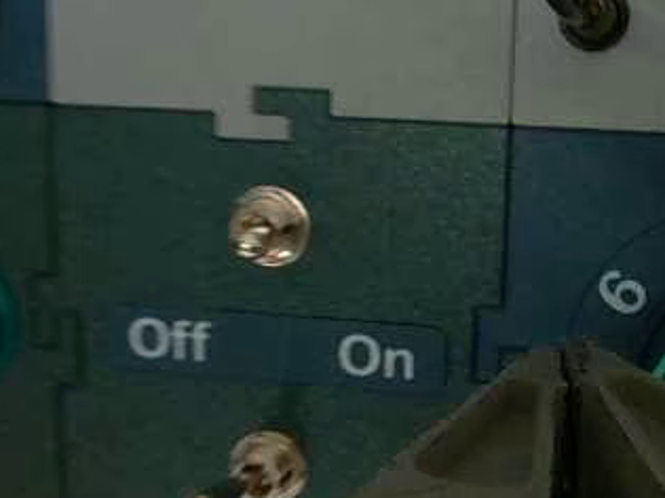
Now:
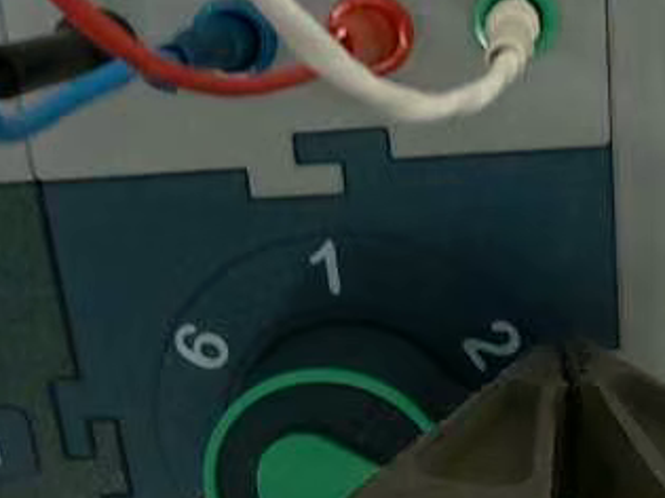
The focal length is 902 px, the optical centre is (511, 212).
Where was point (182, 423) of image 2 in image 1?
hidden
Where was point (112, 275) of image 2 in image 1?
[557, 217]
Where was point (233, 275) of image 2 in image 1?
out of view
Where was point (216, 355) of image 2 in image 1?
[633, 301]
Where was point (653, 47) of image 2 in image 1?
out of view
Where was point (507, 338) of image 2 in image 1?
out of view
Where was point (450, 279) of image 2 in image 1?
out of view
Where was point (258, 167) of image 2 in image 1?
out of view
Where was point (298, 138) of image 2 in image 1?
out of view
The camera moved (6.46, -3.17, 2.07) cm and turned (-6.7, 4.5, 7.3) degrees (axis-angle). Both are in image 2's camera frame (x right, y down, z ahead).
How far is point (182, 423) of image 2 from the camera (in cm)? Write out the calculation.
Same point in image 1: hidden, so can't triangulate
Depth ≈ 16.7 cm
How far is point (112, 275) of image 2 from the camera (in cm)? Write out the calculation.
Same point in image 1: (557, 217)
Lens distortion: small
With the camera's turn undone = (557, 217) rotated by (6.7, -4.5, -7.3) degrees = (480, 110)
Shift in x = 480 - 112 = 368 px
Pixels from centre = 480 - 511 = -31 px
Depth = (focal length · move right - pixels from centre · move ahead) / shift = (902 · 6.46 - (-31) · 2.07) / 368 = (5826.92 - (-64.17)) / 368 = 5891.09 / 368 = 16.0 cm
